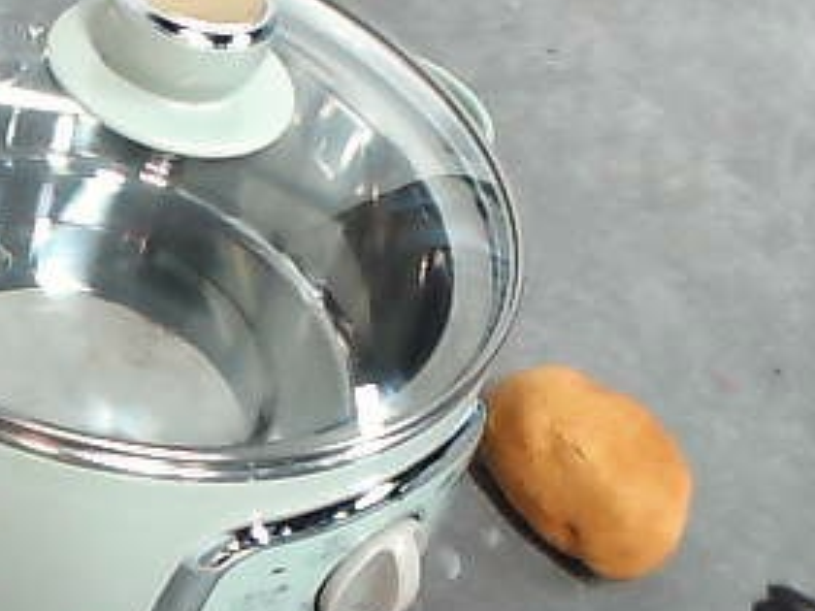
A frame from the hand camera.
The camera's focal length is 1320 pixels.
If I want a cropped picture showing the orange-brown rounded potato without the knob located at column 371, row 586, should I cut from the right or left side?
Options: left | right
left
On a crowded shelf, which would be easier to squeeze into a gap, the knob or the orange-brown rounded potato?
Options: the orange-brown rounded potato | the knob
the knob
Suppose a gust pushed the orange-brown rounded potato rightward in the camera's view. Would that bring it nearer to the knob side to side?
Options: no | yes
no
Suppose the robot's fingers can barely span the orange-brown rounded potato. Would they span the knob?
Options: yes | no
yes
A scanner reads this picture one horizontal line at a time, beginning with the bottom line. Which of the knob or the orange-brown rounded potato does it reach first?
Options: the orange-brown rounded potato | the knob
the knob
